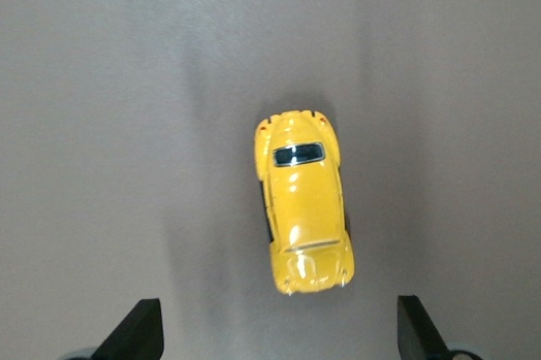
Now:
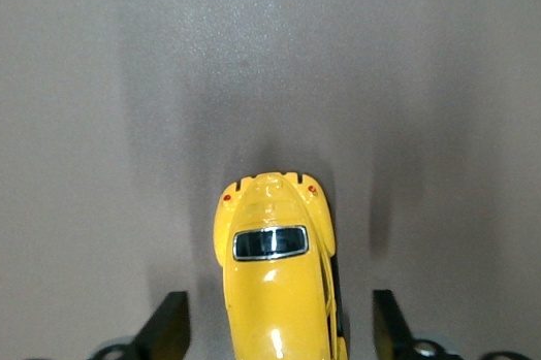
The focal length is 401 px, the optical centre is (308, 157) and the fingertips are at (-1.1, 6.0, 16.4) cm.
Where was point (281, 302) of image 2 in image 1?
[306, 194]
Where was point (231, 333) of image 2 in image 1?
[268, 223]
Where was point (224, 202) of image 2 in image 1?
[261, 131]
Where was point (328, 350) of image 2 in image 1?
[340, 226]
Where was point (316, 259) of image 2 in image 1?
[330, 164]
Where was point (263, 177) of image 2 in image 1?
[287, 114]
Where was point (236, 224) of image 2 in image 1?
[273, 144]
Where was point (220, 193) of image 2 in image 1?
[255, 127]
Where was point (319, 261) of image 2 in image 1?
[332, 165]
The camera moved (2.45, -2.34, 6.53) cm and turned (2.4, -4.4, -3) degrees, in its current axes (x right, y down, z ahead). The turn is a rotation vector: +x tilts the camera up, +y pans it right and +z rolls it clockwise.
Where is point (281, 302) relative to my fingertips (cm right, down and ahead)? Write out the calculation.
Match in image 1: (306, 194)
Lens distortion: small
Corrected for the turn = (306, 194) rotated by (-2.4, 4.4, 3) degrees = (335, 212)
Disparity in y = 212 − 302 = -90 px
Pixels from centre = 212 − 157 = 55 px
Depth = (focal length × move down − pixels from centre × move ahead) ÷ disparity = (401 × (-2.34) − 55 × 6.53) ÷ (-90) = (-938.34 − 359.15) ÷ (-90) = -1297.49 ÷ (-90) = 14.4 cm
Right of the camera = (x − centre x) × depth ÷ focal length = (281 − 308) × 14.4 ÷ 401 = -1.0 cm
Down from the camera = (y − centre y) × depth ÷ focal length = (302 − 157) × 14.4 ÷ 401 = 5.2 cm
From the fingertips = (right, down, depth) − fingertips = (-1.0, 5.2, 14.4) − (-1.1, 6.0, 16.4) = (0.1, -0.8, -2.0) cm
Between the fingers? yes
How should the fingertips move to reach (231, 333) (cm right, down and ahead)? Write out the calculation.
Match in image 1: (268, 223)
Lens distortion: small
Corrected for the turn = (268, 223) rotated by (-2.4, 4.4, 3) degrees = (295, 239)
Disparity in y = 239 − 333 = -94 px
Pixels from centre = 239 − 157 = 82 px
Depth = (focal length × move down − pixels from centre × move ahead) ÷ disparity = (401 × (-2.34) − 82 × 6.53) ÷ (-94) = (-938.34 − 535.46) ÷ (-94) = -1473.8 ÷ (-94) = 15.7 cm
Right of the camera = (x − centre x) × depth ÷ focal length = (231 − 308) × 15.7 ÷ 401 = -3.0 cm
Down from the camera = (y − centre y) × depth ÷ focal length = (333 − 157) × 15.7 ÷ 401 = 6.9 cm
From the fingertips = (right, down, depth) − fingertips = (-3.0, 6.9, 15.7) − (-1.1, 6.0, 16.4) = (-1.9, 0.9, -0.7) cm
Between the fingers? yes
